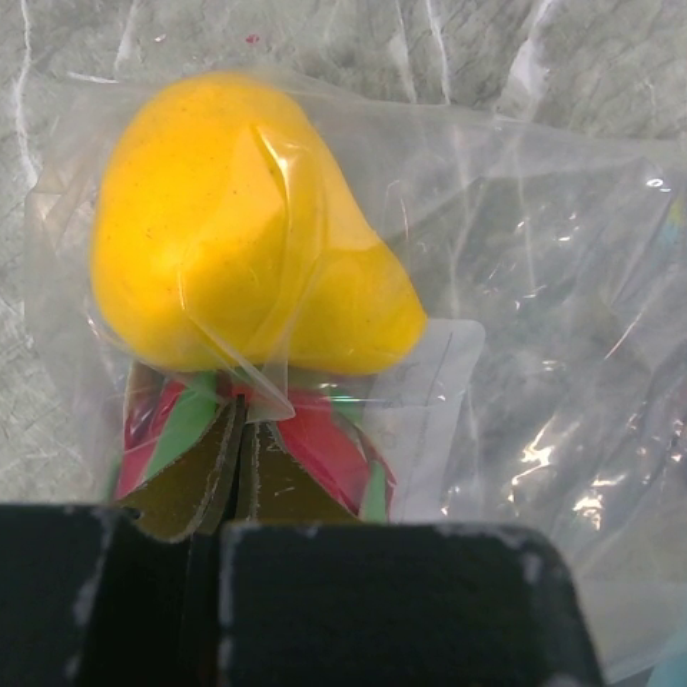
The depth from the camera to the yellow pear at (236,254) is 0.125 meters.
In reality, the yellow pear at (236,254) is 0.067 meters wide.
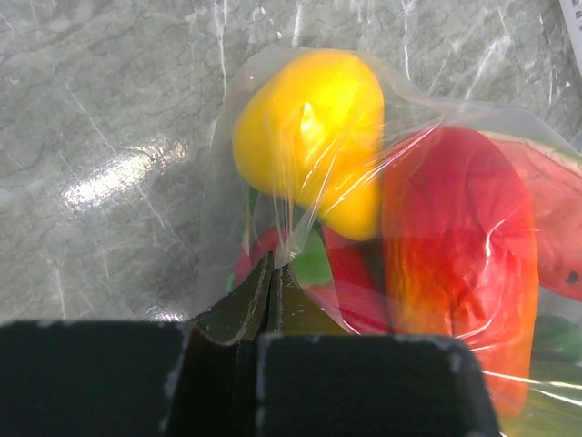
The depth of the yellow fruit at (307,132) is 0.140 meters.
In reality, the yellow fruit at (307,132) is 0.065 meters wide.
